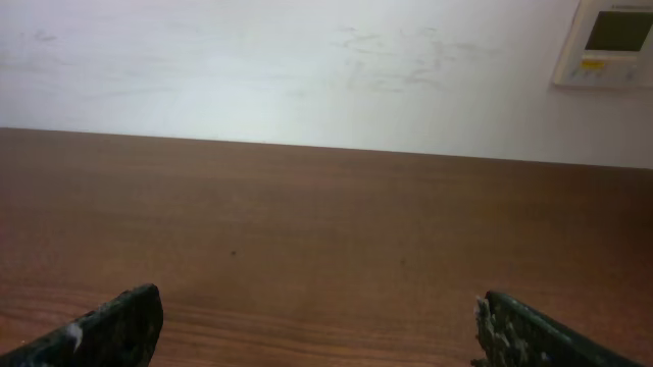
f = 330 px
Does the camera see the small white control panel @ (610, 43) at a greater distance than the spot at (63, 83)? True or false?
False

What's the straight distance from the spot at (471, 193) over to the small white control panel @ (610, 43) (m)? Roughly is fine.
0.31 m

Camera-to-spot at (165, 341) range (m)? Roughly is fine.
0.27 m

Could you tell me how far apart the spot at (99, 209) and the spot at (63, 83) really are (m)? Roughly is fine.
0.34 m

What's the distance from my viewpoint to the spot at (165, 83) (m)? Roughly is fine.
0.60 m

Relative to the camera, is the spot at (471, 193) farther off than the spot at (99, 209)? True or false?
True

